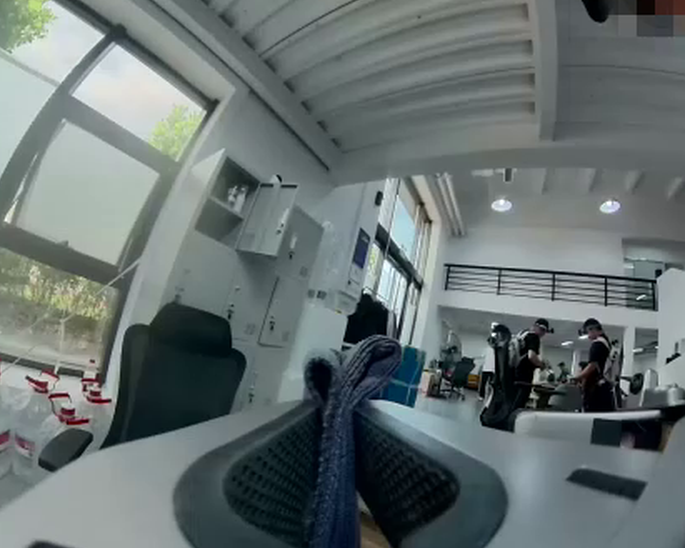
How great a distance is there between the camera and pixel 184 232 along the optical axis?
1.063m

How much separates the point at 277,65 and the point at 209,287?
1853mm

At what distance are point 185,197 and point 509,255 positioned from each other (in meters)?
8.025

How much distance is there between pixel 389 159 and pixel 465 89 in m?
0.907

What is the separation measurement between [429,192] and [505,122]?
4.663 meters

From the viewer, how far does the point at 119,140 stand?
4.020 feet

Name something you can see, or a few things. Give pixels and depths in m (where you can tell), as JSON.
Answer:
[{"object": "chair", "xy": [174, 377], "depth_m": 0.897}, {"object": "dark blue cloth", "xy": [339, 475]}]

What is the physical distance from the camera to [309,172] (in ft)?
7.913

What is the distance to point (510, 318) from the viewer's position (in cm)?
663.9

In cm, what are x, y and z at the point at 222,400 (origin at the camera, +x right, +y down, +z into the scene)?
(-52.5, 55.9, 97.5)

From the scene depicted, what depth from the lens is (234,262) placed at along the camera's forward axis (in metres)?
1.287

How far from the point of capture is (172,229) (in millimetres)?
1184

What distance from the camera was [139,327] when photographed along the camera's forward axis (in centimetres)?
87.7

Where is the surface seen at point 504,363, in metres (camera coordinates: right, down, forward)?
(1.275, 0.701, 1.744)

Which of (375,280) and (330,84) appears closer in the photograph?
(330,84)

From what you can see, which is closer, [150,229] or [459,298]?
[150,229]

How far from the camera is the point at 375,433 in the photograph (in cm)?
8.2
